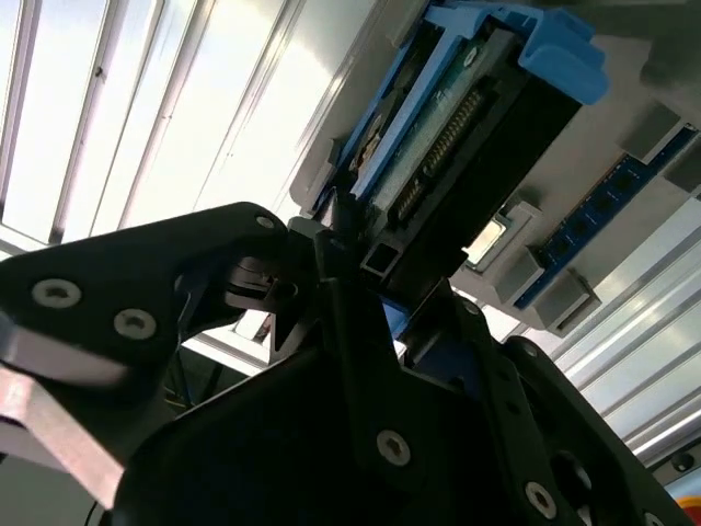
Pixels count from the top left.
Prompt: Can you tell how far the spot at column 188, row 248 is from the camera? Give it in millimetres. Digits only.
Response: 89

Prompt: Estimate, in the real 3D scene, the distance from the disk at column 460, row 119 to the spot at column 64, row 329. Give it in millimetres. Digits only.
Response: 92

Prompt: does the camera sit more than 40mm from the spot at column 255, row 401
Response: yes

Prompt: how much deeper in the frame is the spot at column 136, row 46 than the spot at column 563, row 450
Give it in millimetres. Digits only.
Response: 143

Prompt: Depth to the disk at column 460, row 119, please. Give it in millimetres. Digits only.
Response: 106

